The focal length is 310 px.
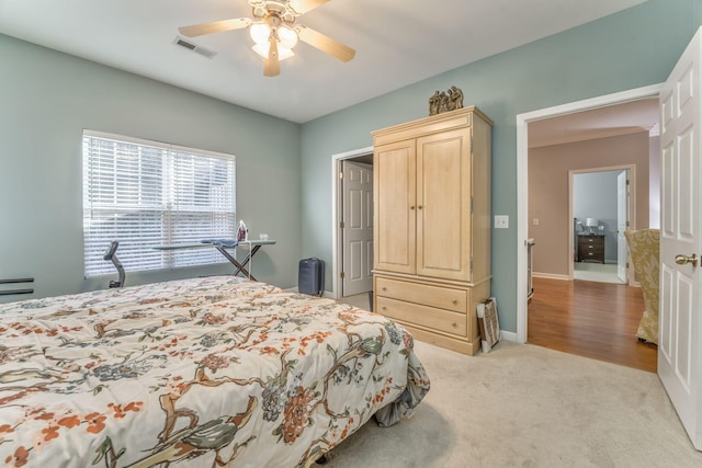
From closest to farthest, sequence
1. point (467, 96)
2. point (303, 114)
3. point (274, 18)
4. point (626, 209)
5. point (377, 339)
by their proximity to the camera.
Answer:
point (377, 339), point (274, 18), point (467, 96), point (303, 114), point (626, 209)

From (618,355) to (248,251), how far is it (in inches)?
158

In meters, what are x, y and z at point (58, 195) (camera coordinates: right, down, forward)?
(-2.69, -0.35, 2.83)

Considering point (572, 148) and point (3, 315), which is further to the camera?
point (572, 148)

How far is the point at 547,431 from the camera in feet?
5.38

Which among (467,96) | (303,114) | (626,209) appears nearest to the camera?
(467,96)

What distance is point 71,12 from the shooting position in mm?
2305

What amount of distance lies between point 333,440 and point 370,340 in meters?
0.41

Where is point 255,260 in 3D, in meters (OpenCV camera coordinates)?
(-1.33, 0.37, 4.27)

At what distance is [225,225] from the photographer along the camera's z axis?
400 cm

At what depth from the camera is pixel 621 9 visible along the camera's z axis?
230cm

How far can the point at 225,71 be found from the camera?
3.18 metres

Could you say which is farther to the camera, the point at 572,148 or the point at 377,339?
the point at 572,148

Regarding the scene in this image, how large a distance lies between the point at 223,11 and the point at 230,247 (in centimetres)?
223

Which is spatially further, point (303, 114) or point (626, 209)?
point (626, 209)

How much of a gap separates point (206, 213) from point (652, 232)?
4.52 metres

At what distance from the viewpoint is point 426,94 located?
11.1 feet

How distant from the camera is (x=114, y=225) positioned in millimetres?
3145

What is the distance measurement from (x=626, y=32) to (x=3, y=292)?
535 cm

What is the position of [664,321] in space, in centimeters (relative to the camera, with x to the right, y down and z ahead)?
(204, 57, 200)

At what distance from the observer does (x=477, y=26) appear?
2.49m

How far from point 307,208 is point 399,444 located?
366cm

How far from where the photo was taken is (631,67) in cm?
230
